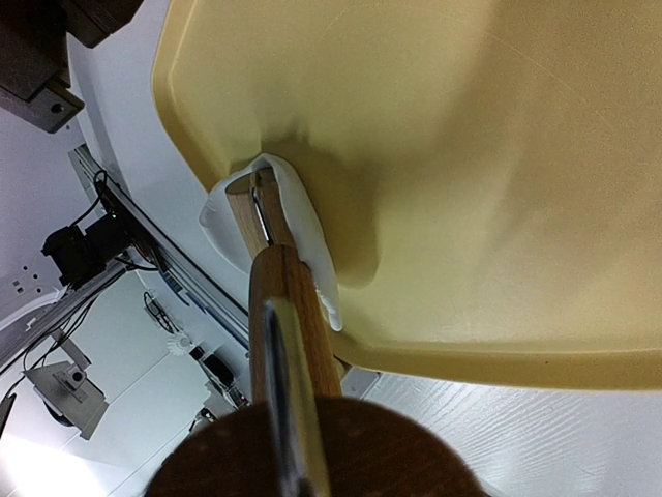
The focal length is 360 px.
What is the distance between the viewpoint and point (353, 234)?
0.519 feet

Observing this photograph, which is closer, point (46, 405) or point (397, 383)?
point (397, 383)

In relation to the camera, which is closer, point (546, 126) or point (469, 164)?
point (546, 126)

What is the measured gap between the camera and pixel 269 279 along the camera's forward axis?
0.378 feet

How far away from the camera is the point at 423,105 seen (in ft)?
0.315

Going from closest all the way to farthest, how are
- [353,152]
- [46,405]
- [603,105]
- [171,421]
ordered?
1. [603,105]
2. [353,152]
3. [46,405]
4. [171,421]

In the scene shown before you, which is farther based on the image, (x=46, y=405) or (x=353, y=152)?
(x=46, y=405)

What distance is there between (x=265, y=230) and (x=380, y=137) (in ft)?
0.195

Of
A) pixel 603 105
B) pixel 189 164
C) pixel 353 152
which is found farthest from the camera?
pixel 189 164

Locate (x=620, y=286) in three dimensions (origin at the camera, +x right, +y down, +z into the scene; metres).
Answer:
(0.089, 0.011, 0.081)

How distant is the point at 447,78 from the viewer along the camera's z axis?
0.086m

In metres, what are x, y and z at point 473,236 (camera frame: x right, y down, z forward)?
(0.050, -0.004, 0.113)

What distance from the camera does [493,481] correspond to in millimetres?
224

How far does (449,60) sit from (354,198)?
0.071 metres

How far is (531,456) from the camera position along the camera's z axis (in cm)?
16.7

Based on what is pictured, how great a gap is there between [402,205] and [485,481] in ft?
0.859

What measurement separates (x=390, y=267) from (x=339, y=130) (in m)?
0.063

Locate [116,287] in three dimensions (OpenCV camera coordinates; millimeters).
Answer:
(-927, 170, 1410)

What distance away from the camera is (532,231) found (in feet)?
0.312

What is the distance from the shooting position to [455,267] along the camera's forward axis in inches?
4.99

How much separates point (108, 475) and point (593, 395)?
2329 millimetres

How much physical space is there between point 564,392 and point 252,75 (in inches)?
7.53

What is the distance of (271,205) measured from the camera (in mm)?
143
